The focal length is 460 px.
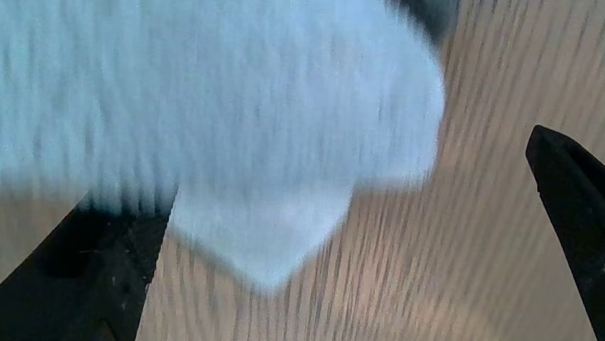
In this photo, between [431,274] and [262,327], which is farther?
[262,327]

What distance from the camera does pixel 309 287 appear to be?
0.21 m

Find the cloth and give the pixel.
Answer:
(162, 56)

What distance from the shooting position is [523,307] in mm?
207

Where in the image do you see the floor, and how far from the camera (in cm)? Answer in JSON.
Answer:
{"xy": [575, 29], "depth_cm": 13.9}

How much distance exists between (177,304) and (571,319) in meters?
0.18

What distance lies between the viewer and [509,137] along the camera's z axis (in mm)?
161

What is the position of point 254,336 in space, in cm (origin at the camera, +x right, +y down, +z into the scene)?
(-2.3, 8.0, 22.5)

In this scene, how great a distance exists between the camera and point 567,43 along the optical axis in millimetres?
142

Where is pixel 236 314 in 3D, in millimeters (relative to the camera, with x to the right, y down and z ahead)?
(-31, 67, 217)

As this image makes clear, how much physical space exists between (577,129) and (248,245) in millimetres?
121

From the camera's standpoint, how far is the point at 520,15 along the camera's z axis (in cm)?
13.8

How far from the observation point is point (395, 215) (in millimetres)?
183

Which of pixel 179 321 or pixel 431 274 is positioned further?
pixel 179 321

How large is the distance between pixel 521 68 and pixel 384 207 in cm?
7.1

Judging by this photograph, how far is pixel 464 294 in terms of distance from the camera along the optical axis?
0.671ft

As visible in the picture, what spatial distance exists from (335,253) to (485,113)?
0.08 meters

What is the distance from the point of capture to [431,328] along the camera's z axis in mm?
218
